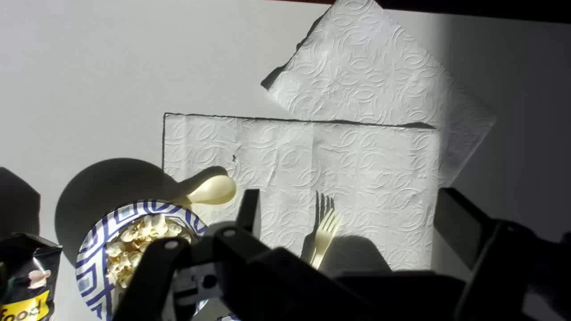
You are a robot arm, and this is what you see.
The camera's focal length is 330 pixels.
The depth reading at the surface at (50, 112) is 36 centimeters.
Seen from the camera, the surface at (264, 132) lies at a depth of 41 centimeters.
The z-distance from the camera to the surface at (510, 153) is 47 centimeters.
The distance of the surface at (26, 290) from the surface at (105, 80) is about 23 centimeters.
